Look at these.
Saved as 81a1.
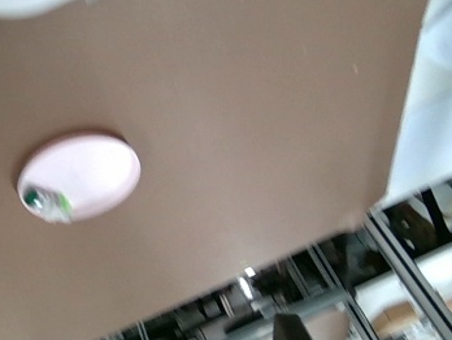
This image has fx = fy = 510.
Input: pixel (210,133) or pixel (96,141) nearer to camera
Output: Pixel (96,141) is in front.
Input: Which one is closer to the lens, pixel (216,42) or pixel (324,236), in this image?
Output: Pixel (216,42) is nearer the lens.
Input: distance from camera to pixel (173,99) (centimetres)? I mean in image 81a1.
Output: It's 70.8 centimetres away.
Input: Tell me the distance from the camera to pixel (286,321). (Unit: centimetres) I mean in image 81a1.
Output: Depth: 14.8 centimetres.
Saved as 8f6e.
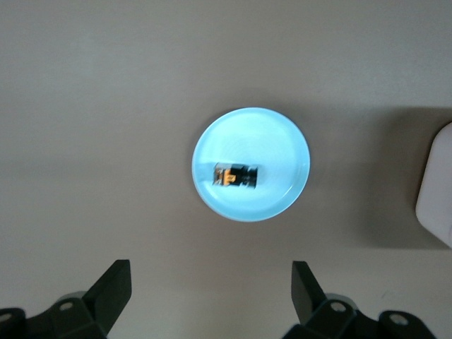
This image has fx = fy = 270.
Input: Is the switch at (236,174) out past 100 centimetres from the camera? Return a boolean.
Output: False
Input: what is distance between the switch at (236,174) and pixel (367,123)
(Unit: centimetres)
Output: roughly 23.1 centimetres
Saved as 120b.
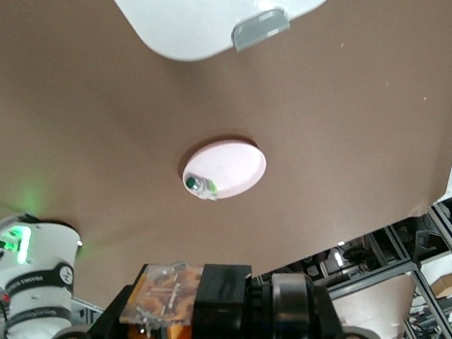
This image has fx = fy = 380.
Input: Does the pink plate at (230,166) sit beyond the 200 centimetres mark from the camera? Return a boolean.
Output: False
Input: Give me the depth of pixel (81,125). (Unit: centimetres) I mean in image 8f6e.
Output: It's 42.3 centimetres away.
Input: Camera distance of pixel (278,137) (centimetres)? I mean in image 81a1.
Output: It's about 89.8 centimetres away.
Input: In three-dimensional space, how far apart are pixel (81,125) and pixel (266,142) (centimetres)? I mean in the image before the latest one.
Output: approx 29.3 centimetres
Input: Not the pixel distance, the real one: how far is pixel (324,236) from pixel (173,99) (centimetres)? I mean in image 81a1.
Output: About 76.5 centimetres apart.
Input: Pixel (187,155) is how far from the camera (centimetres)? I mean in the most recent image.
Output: Somewhere near 77.1 centimetres.
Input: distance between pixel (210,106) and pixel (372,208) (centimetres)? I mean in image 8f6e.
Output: Estimated: 33.6 centimetres.
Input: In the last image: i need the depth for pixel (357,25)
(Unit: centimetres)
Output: The camera is 61.9 centimetres from pixel (357,25).
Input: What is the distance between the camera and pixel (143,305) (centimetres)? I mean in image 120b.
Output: 13.1 centimetres from the camera.
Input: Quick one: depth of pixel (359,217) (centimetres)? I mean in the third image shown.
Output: It's about 118.9 centimetres away.
